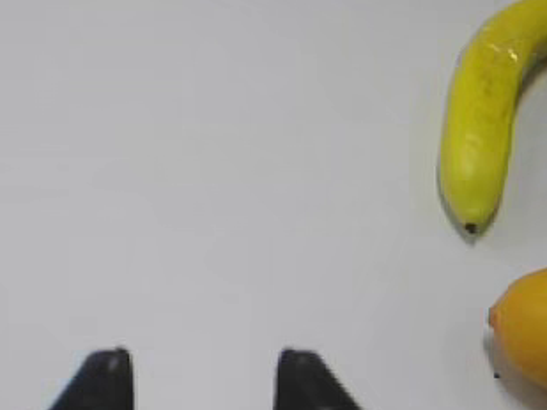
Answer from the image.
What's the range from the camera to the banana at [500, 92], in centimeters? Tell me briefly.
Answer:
The depth of the banana at [500, 92] is 41.0cm.
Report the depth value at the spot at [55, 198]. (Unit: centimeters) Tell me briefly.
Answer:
The distance from the camera to the spot at [55, 198] is 40.2cm.
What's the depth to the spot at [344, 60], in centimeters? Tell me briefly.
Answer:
The spot at [344, 60] lies at roughly 46.0cm from the camera.
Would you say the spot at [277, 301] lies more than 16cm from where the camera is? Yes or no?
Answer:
Yes
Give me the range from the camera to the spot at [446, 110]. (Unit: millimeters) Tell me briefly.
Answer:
From where the picture was taken, the spot at [446, 110] is about 427mm away.
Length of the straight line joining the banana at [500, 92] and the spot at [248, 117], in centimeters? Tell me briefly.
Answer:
The spot at [248, 117] lies at a distance from the banana at [500, 92] of about 11.7cm.
